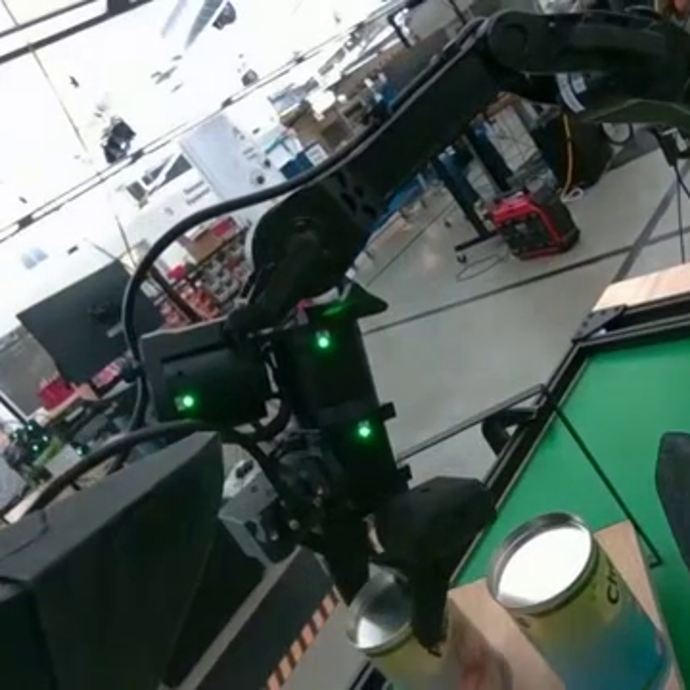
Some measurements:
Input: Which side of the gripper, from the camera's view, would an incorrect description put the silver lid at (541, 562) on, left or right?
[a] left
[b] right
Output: a
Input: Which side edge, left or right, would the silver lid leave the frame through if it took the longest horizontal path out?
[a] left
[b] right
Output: a
